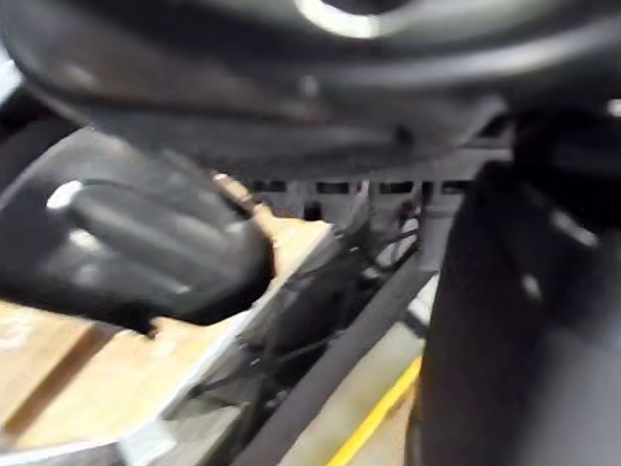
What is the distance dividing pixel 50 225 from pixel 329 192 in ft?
0.79

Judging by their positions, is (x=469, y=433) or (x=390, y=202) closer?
(x=469, y=433)

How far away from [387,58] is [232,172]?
0.110ft

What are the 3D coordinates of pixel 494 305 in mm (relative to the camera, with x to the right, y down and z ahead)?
(24, 10, 50)

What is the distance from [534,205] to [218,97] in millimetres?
42

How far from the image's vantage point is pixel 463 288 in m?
0.06

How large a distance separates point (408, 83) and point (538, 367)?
0.122ft

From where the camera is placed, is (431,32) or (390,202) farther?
(390,202)

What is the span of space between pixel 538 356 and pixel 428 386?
0.098 ft

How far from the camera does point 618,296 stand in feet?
0.12

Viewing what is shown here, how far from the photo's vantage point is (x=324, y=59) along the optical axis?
4.9 centimetres

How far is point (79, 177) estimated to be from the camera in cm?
27.5

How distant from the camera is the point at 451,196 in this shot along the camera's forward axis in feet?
0.30

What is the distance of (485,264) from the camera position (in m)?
0.05

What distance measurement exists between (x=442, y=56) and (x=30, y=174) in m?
0.27

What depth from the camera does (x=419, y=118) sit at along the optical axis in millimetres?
53

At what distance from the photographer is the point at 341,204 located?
10.5 centimetres

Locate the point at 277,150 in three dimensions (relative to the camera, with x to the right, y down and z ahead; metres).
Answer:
(-0.005, -0.012, 0.062)

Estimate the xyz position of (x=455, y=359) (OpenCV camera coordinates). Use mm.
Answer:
(23, 20, 59)

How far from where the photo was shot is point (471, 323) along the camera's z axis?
0.06m

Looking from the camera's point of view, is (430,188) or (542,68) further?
(430,188)
